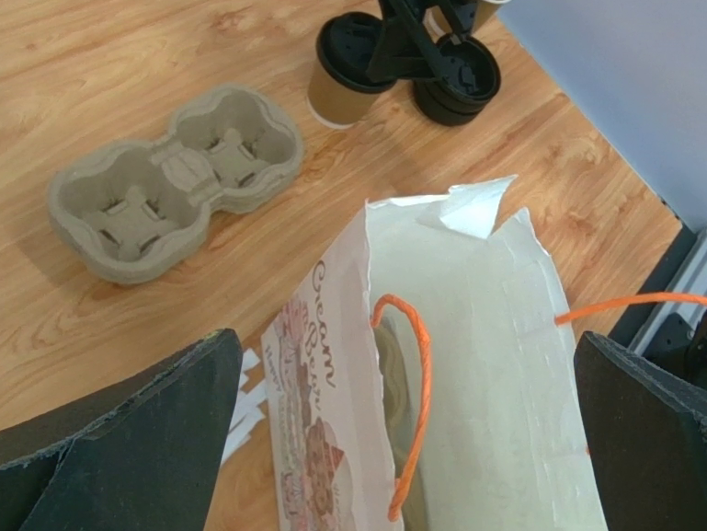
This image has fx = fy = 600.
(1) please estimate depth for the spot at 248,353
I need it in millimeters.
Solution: 535 mm.
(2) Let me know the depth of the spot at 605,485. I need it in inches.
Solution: 5 in.
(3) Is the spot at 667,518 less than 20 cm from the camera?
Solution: Yes.
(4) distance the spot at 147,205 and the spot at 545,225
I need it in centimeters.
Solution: 46 cm.
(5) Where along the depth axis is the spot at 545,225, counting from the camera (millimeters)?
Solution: 722 mm.
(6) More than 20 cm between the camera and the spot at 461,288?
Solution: Yes.
